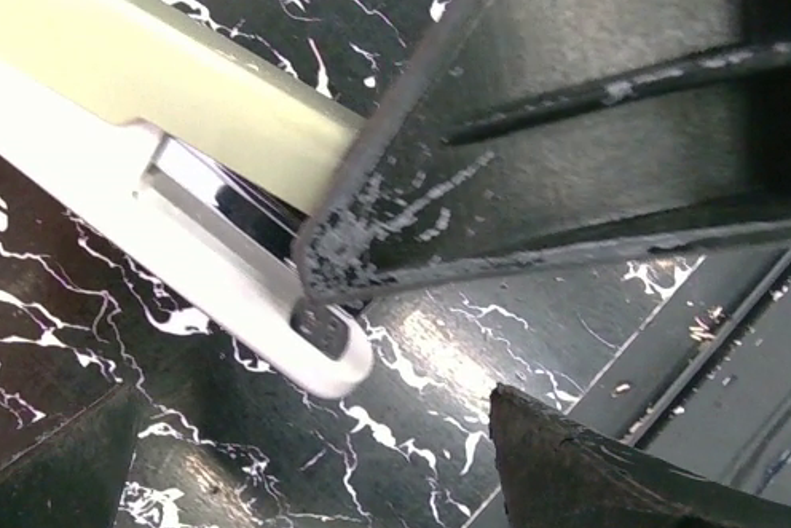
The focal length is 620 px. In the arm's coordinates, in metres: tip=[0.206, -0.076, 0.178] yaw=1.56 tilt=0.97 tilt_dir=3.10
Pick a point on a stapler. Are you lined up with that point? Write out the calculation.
Stapler: pixel (214, 117)
Going straight down, the gripper lands at: (310, 402)
Offset right in the image ~ -0.020 m
Offset up in the image ~ 0.050 m
Image right, in the arm's axes = (cos(yaw), sin(yaw)) = (cos(1.56), sin(1.56)) = (0.011, 1.000)
Image up, in the arm's axes = (-sin(yaw), cos(yaw)) = (-1.000, 0.011)
Move = offset right * image right + offset up * image up = -0.020 * (0.011, 1.000) + 0.050 * (-1.000, 0.011) = (-0.050, -0.019) m
New position = tip + move = (0.206, -0.076) + (-0.050, -0.019) = (0.156, -0.095) m
Length of the move = sqrt((-0.050)**2 + (-0.019)**2) = 0.053 m
Lined up (within 0.02 m)? 0.053 >= 0.02, so no
